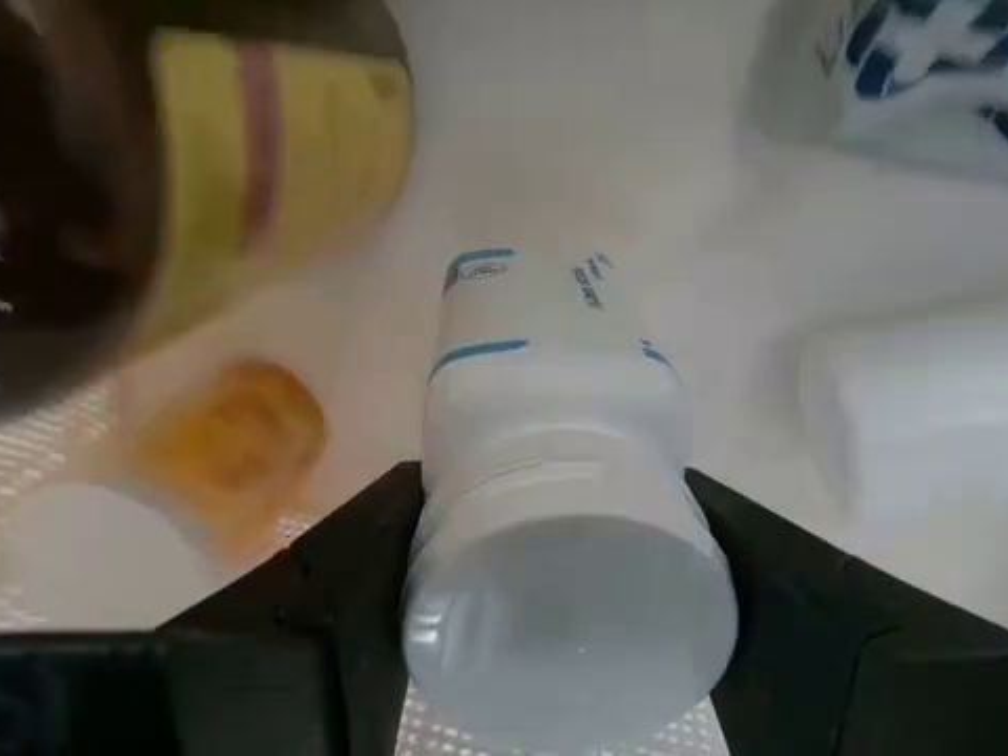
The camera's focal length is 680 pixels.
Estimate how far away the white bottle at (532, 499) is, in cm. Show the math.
Real size ≈ 3.2 cm
Edge pixels: (430, 494), (698, 508)
Apparent size = sqrt((698 - 430)^2 + (508 - 494)^2) = 268 px
Distance = focal length * real size / apparent size = 680 * 3.2 / 268 = 8.1 cm
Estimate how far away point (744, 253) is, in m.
0.150
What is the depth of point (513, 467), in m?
0.078
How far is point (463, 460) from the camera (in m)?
0.083
